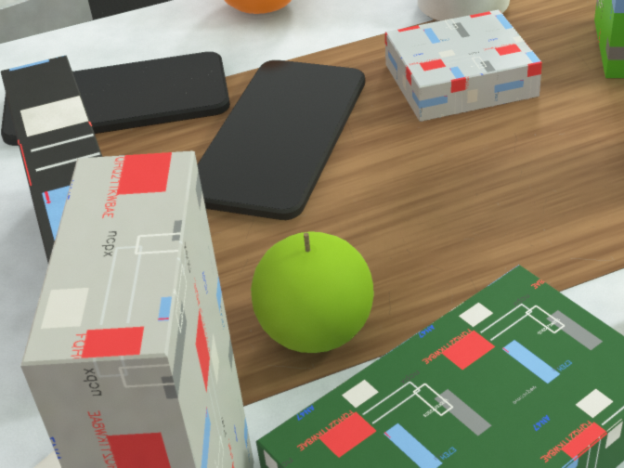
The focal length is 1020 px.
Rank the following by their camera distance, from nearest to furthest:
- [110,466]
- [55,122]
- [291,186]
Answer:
[110,466] < [55,122] < [291,186]

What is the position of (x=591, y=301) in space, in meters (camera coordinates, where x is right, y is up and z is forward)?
(0.145, -0.035, 0.522)

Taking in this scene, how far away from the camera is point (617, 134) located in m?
0.626

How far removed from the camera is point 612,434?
1.381 feet

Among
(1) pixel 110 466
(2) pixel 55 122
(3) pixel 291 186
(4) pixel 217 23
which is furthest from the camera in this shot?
(4) pixel 217 23

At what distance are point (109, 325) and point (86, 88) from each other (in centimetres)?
43.7

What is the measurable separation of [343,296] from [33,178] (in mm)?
157

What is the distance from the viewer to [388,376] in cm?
44.8

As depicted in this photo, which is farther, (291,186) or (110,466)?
(291,186)

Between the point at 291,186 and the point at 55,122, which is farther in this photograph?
the point at 291,186

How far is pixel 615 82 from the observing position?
668mm

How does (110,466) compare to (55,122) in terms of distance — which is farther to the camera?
(55,122)

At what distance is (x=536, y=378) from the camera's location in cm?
44.1

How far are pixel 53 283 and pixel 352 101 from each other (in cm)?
38.8

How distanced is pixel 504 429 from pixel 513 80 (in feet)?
0.961

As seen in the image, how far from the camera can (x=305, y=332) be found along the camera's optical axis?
1.569 feet

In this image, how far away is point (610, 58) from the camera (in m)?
0.661

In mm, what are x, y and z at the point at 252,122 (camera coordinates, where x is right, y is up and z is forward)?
(-38, 72, 651)

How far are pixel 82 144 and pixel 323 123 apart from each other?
7.33 inches

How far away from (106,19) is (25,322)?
0.322 m

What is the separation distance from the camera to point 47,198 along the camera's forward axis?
47.4cm

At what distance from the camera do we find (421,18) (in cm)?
75.1

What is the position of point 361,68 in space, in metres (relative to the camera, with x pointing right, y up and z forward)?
(0.034, 0.115, 0.704)
